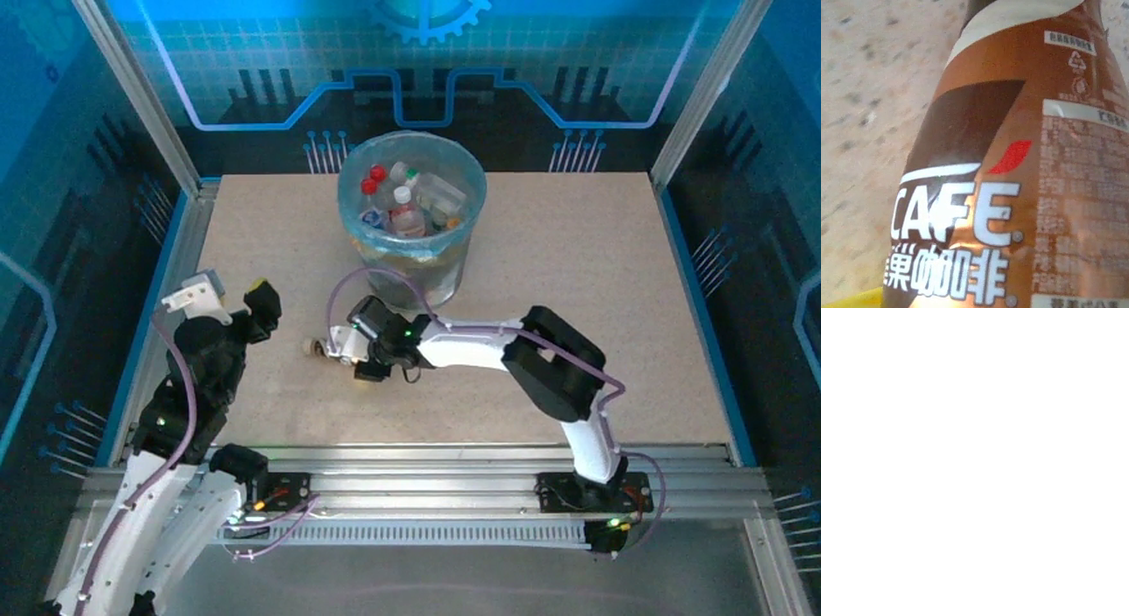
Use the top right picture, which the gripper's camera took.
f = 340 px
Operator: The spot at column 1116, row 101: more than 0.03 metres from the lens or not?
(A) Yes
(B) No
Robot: (A)
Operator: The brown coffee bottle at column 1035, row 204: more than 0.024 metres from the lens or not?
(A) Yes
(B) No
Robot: (A)
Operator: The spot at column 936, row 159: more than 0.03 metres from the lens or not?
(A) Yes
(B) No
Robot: (A)
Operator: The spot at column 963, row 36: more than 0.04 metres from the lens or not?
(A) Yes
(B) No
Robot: (A)
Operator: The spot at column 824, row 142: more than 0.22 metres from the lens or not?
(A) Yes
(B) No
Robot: (B)
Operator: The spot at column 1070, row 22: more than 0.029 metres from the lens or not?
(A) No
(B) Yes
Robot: (B)
